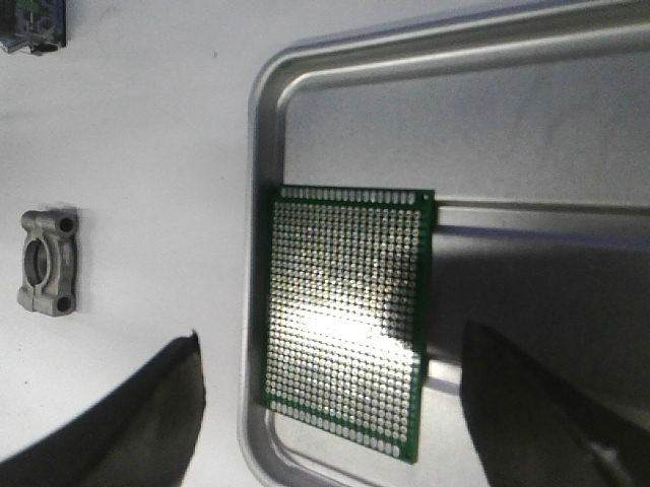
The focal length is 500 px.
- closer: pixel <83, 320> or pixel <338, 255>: pixel <338, 255>
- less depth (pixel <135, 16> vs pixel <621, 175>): pixel <621, 175>
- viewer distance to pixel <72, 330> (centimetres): 26.2
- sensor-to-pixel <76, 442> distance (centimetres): 7.3
